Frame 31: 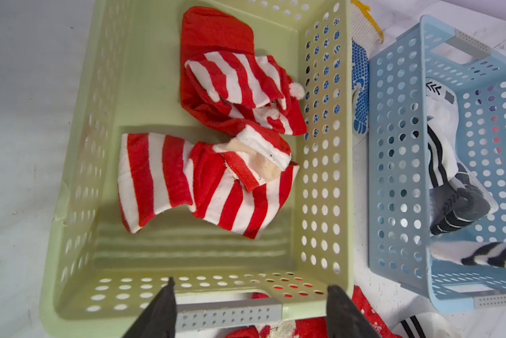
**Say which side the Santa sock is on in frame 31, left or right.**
left

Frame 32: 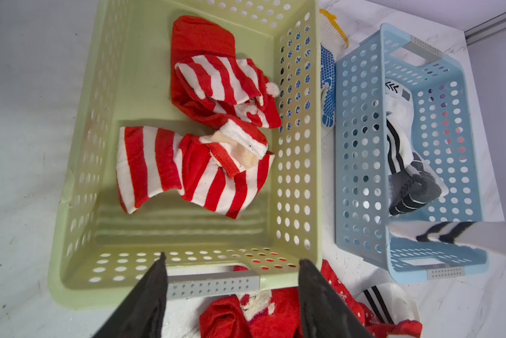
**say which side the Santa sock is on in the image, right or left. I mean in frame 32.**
left

